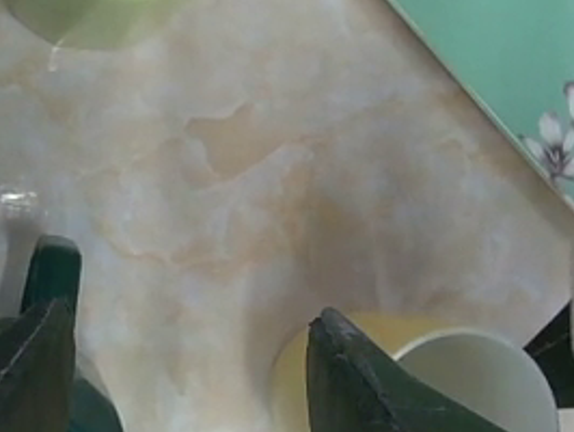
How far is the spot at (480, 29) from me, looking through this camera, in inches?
15.8 in
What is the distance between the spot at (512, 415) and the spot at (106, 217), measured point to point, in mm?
173 mm
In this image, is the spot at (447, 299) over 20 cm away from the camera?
yes
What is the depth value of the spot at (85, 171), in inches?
13.4 in
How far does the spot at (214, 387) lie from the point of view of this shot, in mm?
362 mm
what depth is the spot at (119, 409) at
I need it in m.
0.347 m
